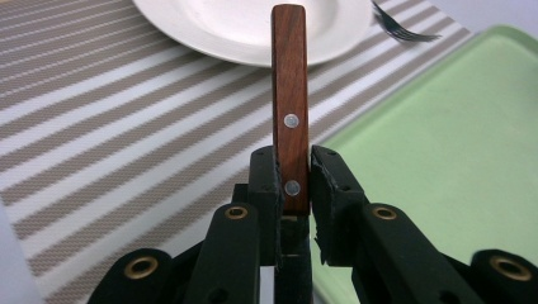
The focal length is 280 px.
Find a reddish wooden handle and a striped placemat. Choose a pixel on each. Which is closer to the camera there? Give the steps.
Reddish wooden handle: at (289, 91), depth ≈ 9.7 cm
Striped placemat: at (135, 117), depth ≈ 19.1 cm
Comparison: 9.7 < 19.1
Closer to the camera: reddish wooden handle
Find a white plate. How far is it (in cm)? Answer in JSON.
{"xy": [221, 27], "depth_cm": 24.1}
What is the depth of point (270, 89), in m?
0.225
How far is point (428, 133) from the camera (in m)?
0.227
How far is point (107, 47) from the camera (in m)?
0.217
